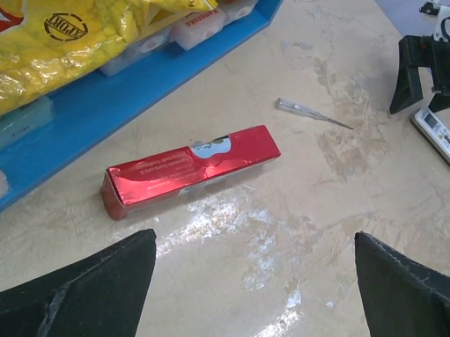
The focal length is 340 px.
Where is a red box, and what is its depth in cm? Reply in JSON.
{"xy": [136, 184], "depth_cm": 30.9}
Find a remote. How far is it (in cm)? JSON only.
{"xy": [426, 121], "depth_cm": 60.0}
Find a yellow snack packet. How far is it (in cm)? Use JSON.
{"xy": [58, 21], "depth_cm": 21.5}
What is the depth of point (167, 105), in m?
0.411
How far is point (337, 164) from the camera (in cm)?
49.6
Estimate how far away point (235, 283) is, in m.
0.363
